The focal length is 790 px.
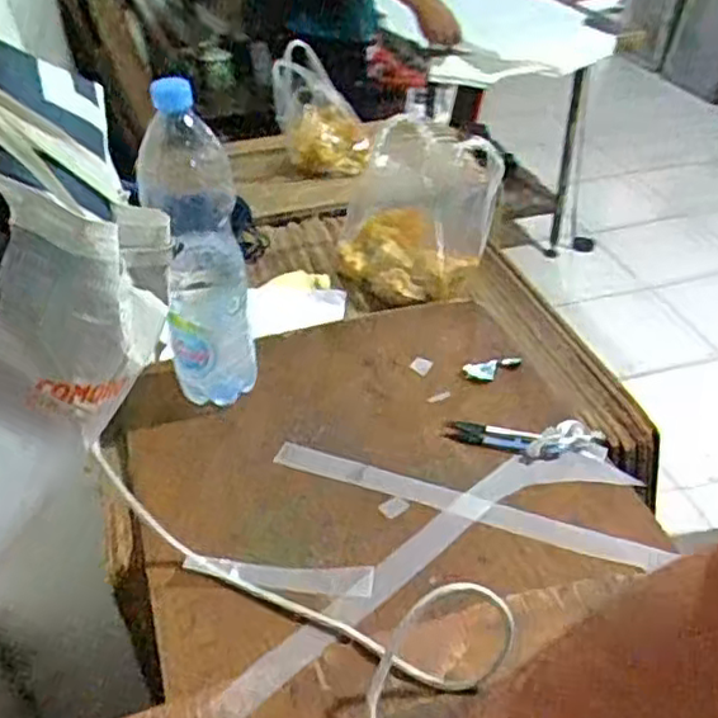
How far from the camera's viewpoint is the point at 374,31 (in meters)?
2.265

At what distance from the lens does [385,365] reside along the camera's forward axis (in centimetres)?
89.5

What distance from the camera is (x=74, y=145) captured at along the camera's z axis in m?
0.396

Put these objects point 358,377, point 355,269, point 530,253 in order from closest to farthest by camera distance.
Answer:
point 358,377 → point 355,269 → point 530,253

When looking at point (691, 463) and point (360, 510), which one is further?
point (691, 463)

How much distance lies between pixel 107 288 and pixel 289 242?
82.7 cm

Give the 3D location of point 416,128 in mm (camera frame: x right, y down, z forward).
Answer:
(81, -321, 1100)

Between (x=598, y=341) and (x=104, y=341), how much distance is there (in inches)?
87.96

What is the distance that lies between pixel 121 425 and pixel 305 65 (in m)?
0.755

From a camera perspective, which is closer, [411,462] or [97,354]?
[97,354]

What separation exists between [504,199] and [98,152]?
241.1 cm

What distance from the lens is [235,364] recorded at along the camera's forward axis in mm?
827

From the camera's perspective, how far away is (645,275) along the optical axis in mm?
2625

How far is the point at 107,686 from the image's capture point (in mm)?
968

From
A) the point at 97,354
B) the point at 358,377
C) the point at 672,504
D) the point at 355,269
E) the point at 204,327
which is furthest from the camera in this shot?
the point at 672,504

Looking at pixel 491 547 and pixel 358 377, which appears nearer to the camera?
pixel 491 547

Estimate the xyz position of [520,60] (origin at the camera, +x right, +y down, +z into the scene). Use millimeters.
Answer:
(407, -752, 1982)

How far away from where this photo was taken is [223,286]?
0.786 m

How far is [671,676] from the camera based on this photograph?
0.345 meters

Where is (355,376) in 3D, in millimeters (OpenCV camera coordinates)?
(-4, 19, 884)

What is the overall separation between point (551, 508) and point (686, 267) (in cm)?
217.1

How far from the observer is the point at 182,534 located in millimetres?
713

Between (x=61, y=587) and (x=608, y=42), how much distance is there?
1.944 metres
